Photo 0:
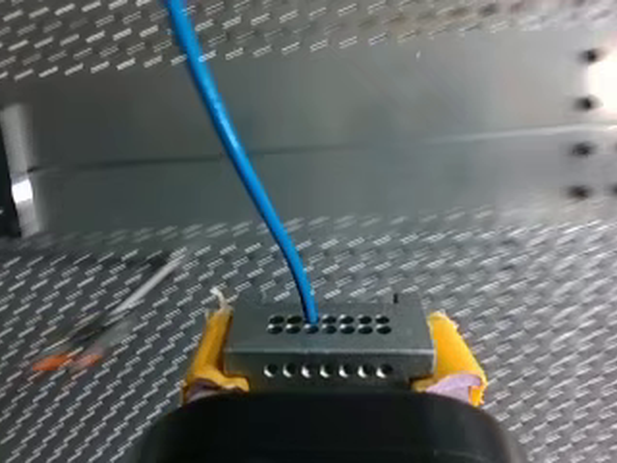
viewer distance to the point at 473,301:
44.0 centimeters.
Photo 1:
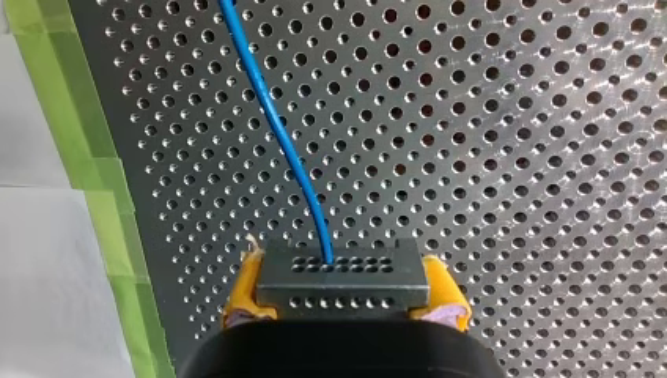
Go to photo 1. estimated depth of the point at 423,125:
31.6 centimeters.
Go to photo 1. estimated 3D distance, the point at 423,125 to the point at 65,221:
30.6 centimeters.
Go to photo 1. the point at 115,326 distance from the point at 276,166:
23.5 centimeters.
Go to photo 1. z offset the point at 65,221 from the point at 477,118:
9.0 centimeters.
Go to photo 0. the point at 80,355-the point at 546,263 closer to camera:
The point at 80,355.
